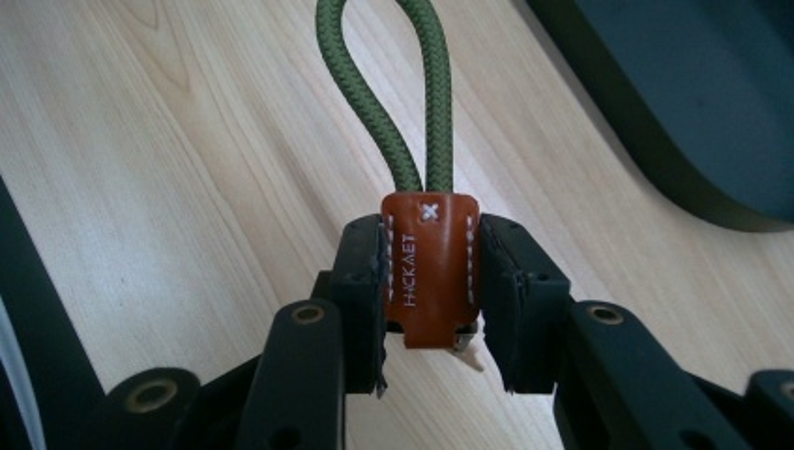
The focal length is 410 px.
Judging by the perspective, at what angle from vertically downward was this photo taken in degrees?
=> 9
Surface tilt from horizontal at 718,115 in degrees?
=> 1
